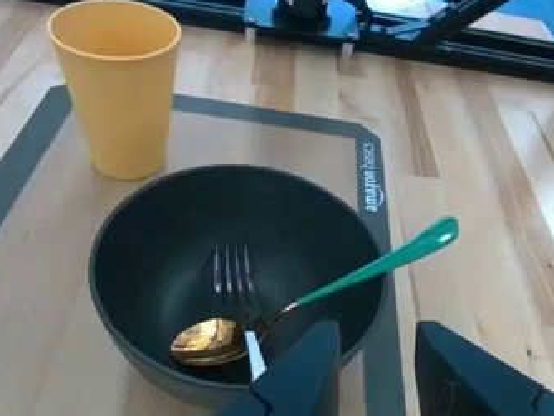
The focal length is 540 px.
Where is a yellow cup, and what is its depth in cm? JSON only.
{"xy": [116, 35], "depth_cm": 38.0}
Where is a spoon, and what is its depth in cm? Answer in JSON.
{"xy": [208, 343], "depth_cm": 30.1}
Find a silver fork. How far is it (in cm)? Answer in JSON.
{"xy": [234, 277], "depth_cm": 33.9}
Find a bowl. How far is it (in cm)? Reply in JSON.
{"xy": [213, 206], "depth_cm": 33.5}
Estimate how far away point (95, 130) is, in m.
0.372
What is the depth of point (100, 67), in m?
0.327
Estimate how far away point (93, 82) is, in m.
0.337
